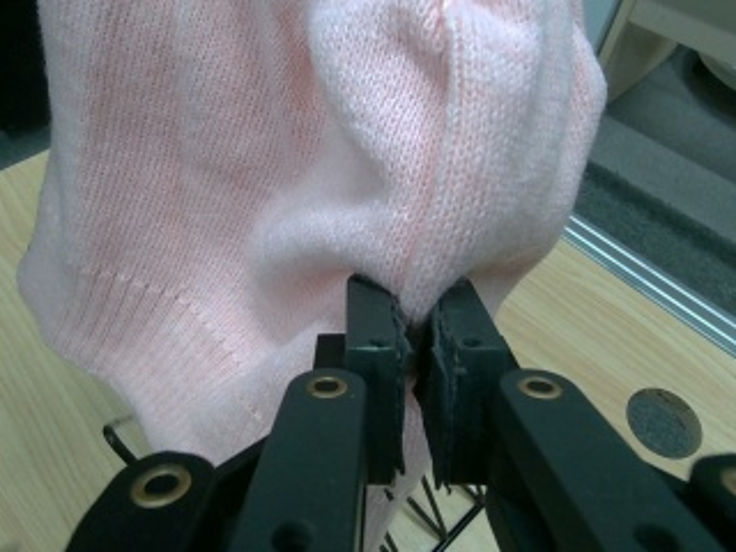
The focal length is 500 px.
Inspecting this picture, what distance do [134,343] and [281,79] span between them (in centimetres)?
10.6

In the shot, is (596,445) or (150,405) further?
(150,405)

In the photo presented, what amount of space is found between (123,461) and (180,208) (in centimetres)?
24.1

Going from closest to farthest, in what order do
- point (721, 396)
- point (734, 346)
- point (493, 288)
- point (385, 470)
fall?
point (385, 470)
point (493, 288)
point (721, 396)
point (734, 346)

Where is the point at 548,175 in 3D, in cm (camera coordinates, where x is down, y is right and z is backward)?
(-2.0, 3.5, -9.8)

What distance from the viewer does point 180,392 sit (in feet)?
0.55

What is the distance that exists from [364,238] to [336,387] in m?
0.03

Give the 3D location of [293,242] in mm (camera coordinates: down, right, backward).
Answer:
(-8, -18, -120)

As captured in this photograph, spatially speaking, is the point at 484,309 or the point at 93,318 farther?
the point at 93,318

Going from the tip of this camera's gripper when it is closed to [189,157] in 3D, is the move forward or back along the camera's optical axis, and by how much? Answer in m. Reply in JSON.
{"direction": "forward", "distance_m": 0.028}

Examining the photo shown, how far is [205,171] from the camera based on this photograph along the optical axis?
0.468 ft

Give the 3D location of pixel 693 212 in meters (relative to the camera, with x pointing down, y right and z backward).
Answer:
(-0.159, 0.814, -1.251)

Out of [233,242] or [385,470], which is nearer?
[385,470]

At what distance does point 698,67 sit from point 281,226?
76.64 inches

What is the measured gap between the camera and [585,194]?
1283 millimetres

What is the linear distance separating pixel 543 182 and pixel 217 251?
0.10 metres

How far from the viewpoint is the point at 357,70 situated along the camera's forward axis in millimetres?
88

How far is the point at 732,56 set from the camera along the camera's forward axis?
3.502 ft

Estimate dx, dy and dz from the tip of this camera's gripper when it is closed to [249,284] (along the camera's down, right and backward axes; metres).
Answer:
(-0.004, -0.044, -0.042)

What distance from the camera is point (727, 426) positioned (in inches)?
13.52

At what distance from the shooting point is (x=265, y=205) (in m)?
0.14

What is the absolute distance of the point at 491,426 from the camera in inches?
3.07

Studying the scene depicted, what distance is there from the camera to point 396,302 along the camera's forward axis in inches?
3.73

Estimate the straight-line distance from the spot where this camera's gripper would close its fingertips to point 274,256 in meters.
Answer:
0.04

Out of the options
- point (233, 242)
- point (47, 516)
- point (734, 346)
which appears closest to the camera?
point (233, 242)

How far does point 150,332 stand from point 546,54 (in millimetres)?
144

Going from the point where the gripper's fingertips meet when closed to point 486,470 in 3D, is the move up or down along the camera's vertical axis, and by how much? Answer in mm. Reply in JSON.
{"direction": "down", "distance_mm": 25}
